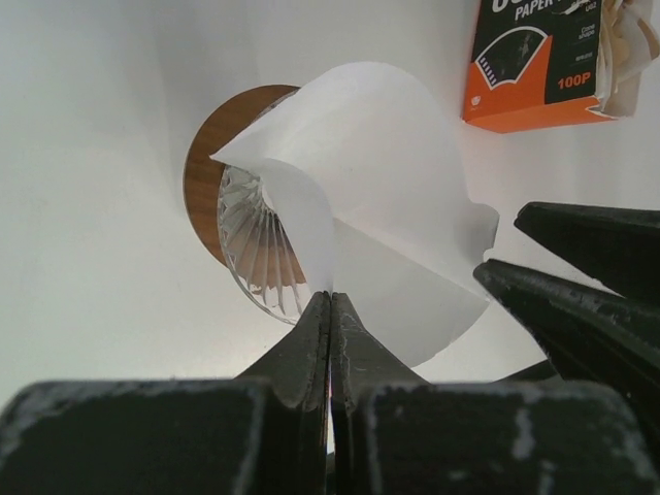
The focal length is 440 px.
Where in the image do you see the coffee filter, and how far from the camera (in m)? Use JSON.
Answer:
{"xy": [381, 174], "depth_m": 0.164}

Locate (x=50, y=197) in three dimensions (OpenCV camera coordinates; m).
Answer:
(-0.195, -0.035, 0.309)

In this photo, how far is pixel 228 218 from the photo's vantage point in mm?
197

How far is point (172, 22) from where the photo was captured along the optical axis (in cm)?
32.6

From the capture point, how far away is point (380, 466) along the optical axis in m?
0.03

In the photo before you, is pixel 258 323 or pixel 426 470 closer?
pixel 426 470

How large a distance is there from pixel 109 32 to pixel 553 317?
333 mm

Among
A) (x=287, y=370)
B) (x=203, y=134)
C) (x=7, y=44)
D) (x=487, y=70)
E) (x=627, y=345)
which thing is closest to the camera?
(x=287, y=370)

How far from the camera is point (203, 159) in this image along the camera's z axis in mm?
207

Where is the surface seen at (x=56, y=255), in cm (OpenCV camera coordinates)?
(-19.4, 0.5, 31.4)

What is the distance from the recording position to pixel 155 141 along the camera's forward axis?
1.083ft

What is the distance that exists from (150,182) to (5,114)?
97mm

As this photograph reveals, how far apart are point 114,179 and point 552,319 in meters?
0.30

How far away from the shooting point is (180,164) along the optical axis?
339 millimetres

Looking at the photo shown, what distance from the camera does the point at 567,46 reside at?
0.33m

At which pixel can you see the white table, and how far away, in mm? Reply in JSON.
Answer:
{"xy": [21, 205], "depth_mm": 303}

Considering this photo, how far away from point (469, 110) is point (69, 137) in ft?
1.11

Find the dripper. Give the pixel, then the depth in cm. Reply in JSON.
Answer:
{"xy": [205, 174], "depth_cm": 20.8}

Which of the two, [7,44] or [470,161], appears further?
[470,161]

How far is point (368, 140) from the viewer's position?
0.530 ft

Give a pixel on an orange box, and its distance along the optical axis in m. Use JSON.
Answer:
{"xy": [525, 77], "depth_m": 0.364}
